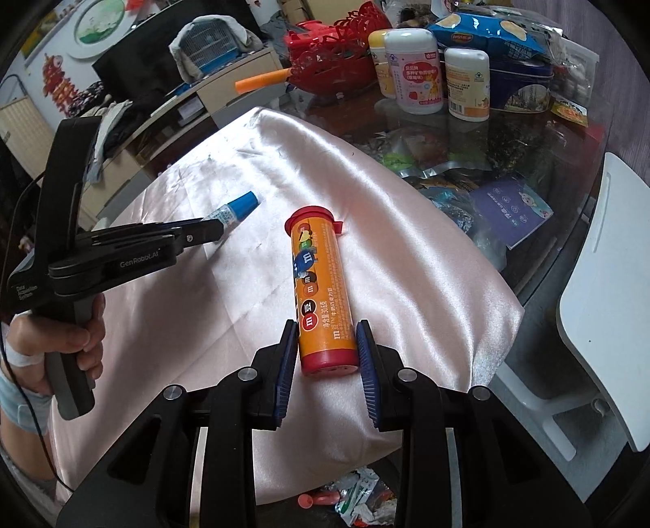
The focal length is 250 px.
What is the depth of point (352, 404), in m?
0.11
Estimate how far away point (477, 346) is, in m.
0.10
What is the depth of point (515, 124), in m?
0.19
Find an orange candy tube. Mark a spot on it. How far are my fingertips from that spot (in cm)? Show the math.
Where the fingertips would meet: pixel (326, 336), depth: about 12.9 cm
Orange candy tube: pixel (320, 293), depth: about 11.7 cm
Forward = object depth - fingertip depth = 11.7 - 12.9 = -1.2 cm
Right of the fingertips: about -0.3 cm
Down from the fingertips: about -2.5 cm
Total distance = sqrt(forward^2 + right^2 + down^2) = sqrt((-1.2)^2 + (-0.3)^2 + (-2.5)^2) = 2.8 cm
